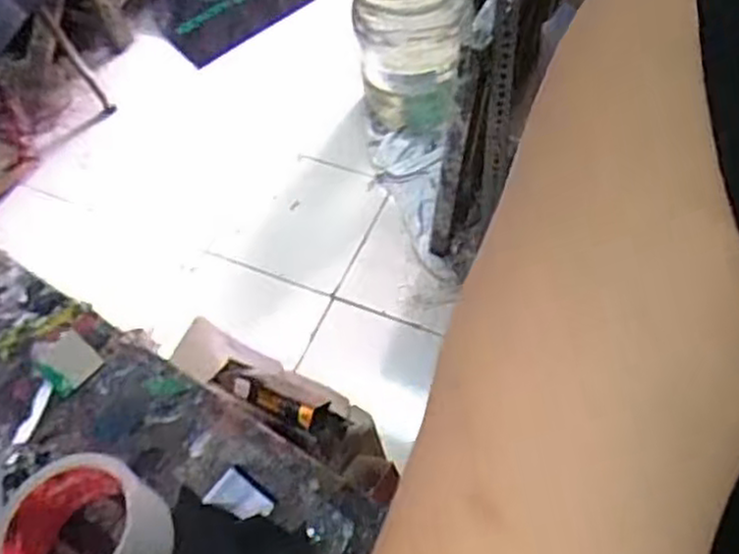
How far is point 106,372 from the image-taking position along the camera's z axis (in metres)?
0.558

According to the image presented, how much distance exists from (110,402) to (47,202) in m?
1.354

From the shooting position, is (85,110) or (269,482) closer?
(269,482)

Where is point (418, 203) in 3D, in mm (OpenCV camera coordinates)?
(100, -150, 1547)

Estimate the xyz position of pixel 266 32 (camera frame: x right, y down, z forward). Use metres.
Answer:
(-0.263, -0.627, 1.945)

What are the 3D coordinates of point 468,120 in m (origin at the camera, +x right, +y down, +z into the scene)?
(0.151, -0.239, 1.149)

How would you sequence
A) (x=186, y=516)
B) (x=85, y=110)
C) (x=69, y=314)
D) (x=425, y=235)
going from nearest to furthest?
1. (x=186, y=516)
2. (x=69, y=314)
3. (x=425, y=235)
4. (x=85, y=110)

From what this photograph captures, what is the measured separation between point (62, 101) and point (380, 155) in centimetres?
74.9

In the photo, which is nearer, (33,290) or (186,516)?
(186,516)

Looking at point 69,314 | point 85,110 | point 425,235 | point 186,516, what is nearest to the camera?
point 186,516

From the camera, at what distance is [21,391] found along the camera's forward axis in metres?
0.557

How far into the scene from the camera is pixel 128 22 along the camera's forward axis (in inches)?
70.83

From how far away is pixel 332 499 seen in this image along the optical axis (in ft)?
1.633

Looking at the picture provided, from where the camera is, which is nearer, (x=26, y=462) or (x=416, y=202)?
(x=26, y=462)

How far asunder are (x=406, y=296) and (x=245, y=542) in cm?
98.7

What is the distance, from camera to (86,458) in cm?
47.6

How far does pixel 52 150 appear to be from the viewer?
1768mm

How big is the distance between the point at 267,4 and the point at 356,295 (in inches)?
37.09

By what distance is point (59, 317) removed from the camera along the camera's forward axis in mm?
587

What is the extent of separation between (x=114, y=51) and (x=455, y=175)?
0.995m

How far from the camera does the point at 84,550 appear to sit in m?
0.499

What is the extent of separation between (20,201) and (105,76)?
0.360m

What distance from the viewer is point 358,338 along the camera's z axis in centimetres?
156.1
